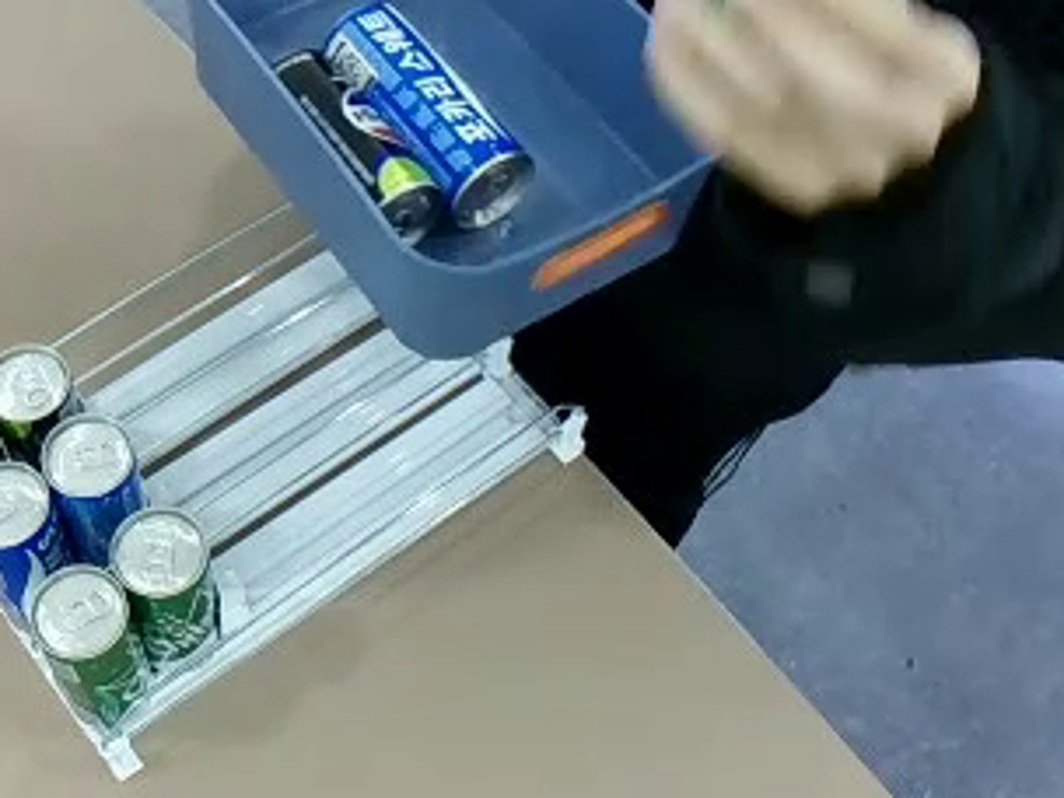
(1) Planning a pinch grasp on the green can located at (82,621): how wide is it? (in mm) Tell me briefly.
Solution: For the green can located at (82,621), the width is 47 mm.
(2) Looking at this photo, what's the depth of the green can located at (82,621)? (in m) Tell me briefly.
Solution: The green can located at (82,621) appears at a camera distance of 0.637 m.
